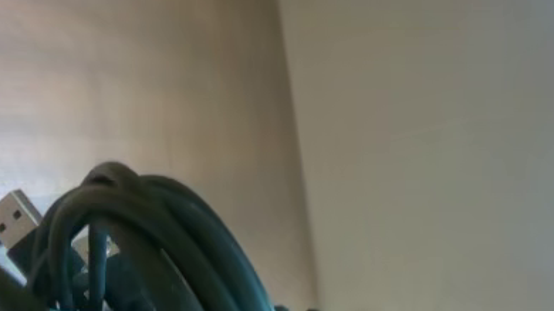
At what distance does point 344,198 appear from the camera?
92.3cm

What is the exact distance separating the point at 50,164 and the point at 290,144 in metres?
0.565

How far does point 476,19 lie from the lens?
819mm

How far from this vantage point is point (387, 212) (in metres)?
0.899

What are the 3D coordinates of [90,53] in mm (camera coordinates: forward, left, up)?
(409, 161, 88)

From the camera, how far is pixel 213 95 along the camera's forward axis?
616 millimetres

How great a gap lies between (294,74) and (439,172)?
0.344 m

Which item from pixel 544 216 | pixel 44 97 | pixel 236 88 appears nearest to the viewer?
pixel 44 97

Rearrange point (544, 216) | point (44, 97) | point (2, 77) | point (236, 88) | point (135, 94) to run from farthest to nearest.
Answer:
point (544, 216) → point (236, 88) → point (135, 94) → point (44, 97) → point (2, 77)

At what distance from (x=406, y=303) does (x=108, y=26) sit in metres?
0.748

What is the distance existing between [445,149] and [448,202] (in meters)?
0.101

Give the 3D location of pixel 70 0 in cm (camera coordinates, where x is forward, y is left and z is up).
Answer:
(39.5, 17.2, 12.9)

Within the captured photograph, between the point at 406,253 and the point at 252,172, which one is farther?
the point at 406,253

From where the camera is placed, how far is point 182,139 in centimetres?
52.7

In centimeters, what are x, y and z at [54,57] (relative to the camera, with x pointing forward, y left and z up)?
(37.0, 17.4, 7.7)

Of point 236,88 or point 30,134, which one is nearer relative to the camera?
point 30,134

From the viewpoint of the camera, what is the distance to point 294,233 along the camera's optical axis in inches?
32.72

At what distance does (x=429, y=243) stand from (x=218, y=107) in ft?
1.689

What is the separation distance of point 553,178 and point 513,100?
0.158 meters

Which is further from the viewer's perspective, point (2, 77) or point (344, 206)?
point (344, 206)

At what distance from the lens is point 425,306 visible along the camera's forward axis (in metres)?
0.894

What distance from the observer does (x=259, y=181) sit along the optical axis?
2.334ft

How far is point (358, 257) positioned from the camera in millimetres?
927
